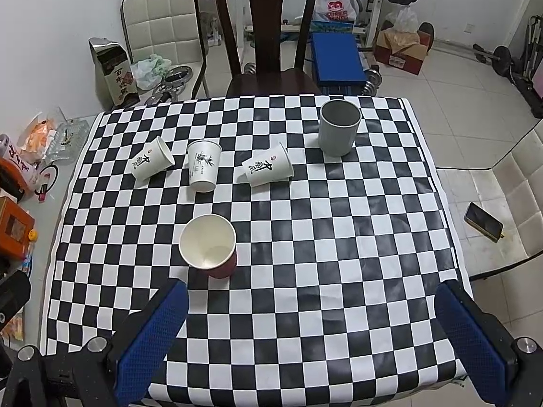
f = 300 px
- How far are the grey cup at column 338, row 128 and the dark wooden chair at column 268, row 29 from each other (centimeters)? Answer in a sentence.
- The real-world distance between the grey cup at column 338, row 128 and the dark wooden chair at column 268, row 29 is approximately 84.3 cm.
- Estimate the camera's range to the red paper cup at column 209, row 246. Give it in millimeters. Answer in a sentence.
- Along the camera's viewing axis, the red paper cup at column 209, row 246 is 441 mm out.
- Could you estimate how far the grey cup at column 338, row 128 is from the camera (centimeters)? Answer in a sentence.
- The grey cup at column 338, row 128 sits 57.2 cm from the camera.
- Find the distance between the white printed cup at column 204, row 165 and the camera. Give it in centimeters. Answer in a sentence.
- Along the camera's viewing axis, the white printed cup at column 204, row 165 is 54.3 cm out.
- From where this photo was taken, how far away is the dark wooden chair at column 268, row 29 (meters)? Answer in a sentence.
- The dark wooden chair at column 268, row 29 lies at roughly 1.133 m from the camera.
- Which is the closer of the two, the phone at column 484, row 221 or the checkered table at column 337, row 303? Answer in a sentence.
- Comparing how far the phone at column 484, row 221 and the checkered table at column 337, row 303 are from the camera, the nearer is the checkered table.
